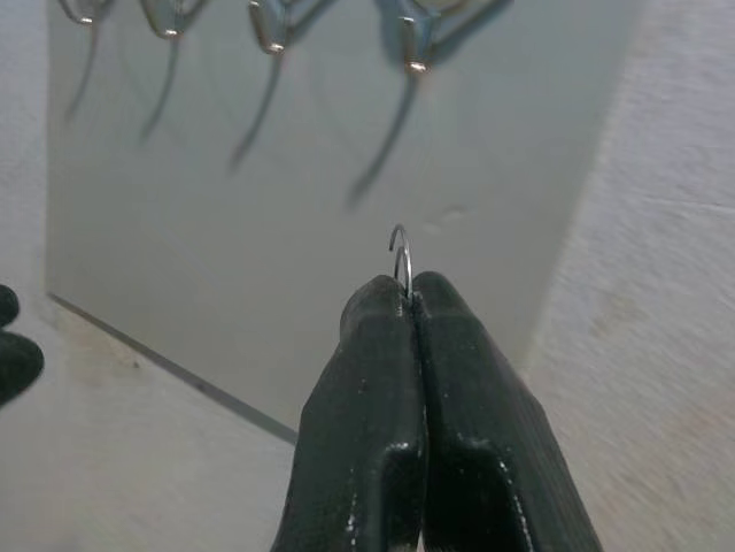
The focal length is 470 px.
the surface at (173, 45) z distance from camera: 0.203 m.
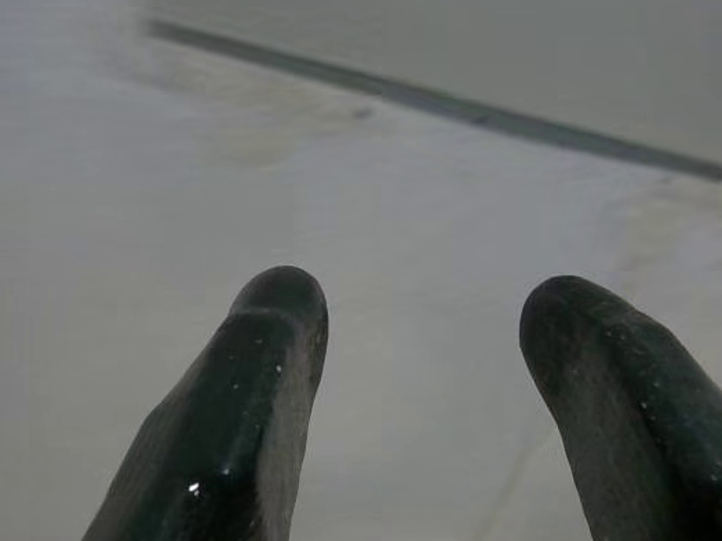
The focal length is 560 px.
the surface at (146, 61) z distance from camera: 0.226 m.
